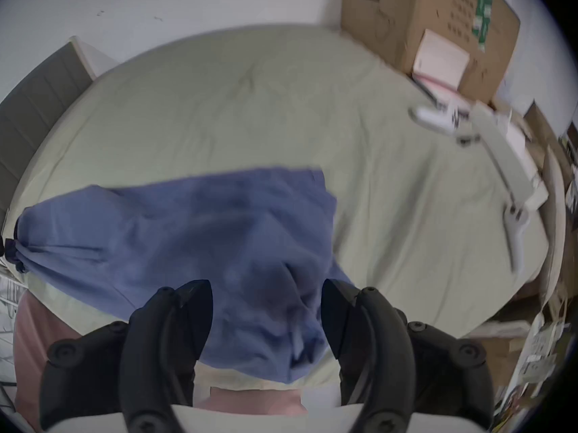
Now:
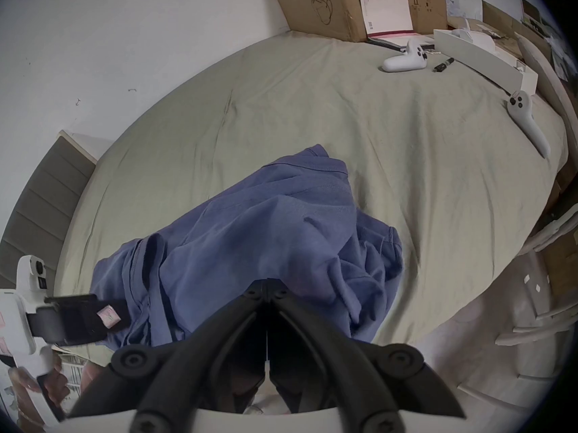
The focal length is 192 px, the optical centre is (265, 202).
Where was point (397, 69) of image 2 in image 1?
[426, 122]
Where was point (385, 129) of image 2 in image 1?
[388, 179]
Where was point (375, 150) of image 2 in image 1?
[370, 197]
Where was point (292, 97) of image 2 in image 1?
[313, 100]
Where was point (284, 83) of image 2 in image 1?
[312, 80]
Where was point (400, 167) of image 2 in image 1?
[385, 225]
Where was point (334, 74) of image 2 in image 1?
[364, 95]
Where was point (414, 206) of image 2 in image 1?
[381, 269]
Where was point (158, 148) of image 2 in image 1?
[158, 91]
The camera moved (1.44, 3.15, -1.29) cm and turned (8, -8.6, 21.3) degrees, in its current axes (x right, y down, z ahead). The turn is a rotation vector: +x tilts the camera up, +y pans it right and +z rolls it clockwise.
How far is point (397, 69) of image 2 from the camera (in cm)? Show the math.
Same point in image 1: (426, 122)
Lens distortion: too large to triangulate
Estimated depth ~ 25.0 cm
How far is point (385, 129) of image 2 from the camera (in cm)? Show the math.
Same point in image 1: (388, 179)
Lens distortion: too large to triangulate
Estimated depth ~ 20.0 cm
